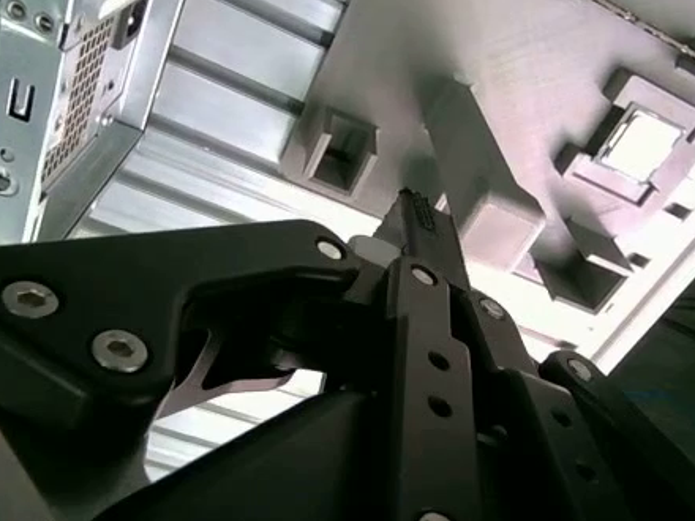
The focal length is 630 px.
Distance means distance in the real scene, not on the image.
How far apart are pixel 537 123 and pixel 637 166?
0.061m

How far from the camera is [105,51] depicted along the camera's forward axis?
0.265m

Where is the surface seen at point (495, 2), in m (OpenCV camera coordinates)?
(0.074, -0.129, 0.313)

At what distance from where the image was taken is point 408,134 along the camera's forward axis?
351 millimetres

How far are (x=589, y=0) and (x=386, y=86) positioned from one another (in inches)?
4.36

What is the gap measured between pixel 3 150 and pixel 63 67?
0.107 ft

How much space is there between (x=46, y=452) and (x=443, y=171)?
234mm

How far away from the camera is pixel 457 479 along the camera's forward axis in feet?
0.245

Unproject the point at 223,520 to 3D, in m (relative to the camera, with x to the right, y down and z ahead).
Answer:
(-0.013, 0.027, 0.064)

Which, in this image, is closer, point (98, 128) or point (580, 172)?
point (98, 128)

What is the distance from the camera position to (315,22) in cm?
32.4

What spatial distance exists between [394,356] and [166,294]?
3.5 centimetres

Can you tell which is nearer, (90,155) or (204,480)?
(204,480)

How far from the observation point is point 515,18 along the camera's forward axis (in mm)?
317

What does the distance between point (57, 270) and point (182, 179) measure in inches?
11.68

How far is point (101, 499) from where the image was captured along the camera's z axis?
0.237ft

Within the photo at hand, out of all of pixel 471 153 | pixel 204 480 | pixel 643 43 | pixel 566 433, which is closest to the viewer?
pixel 204 480

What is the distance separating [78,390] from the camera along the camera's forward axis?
0.230 ft

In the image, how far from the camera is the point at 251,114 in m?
0.350

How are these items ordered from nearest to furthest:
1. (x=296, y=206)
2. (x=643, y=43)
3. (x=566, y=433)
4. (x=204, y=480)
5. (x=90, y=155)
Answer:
(x=204, y=480) → (x=566, y=433) → (x=90, y=155) → (x=643, y=43) → (x=296, y=206)

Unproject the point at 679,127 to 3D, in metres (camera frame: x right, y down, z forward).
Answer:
(0.182, -0.073, 0.335)

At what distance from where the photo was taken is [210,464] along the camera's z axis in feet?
0.232

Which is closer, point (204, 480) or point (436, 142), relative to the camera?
point (204, 480)
